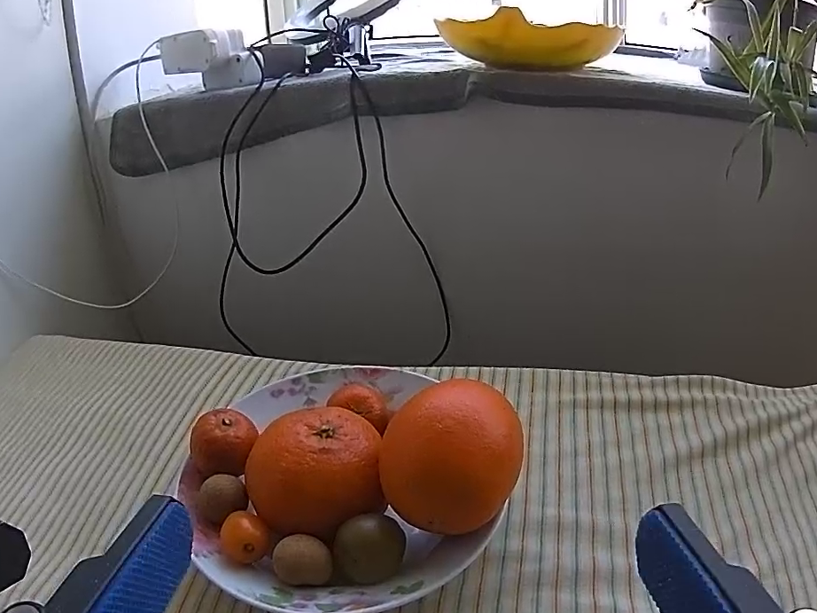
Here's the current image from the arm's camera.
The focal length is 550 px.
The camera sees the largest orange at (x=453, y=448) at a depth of 21.7 cm.
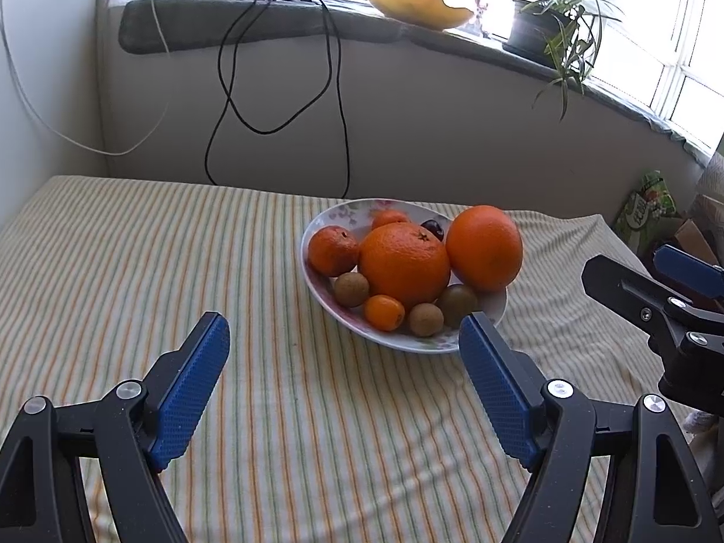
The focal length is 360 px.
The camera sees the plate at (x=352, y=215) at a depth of 33.3 cm.
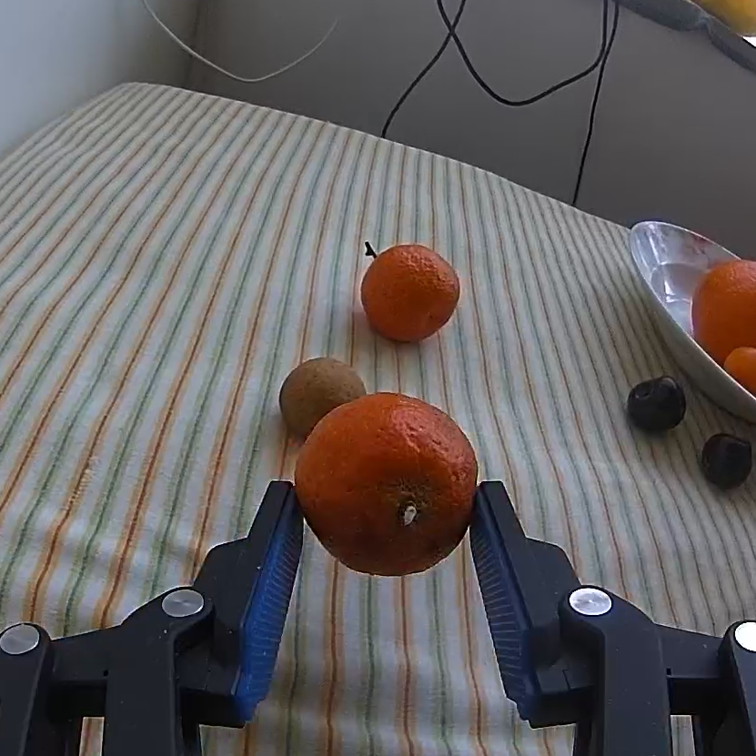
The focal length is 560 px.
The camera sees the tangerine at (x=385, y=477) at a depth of 10.2 cm.
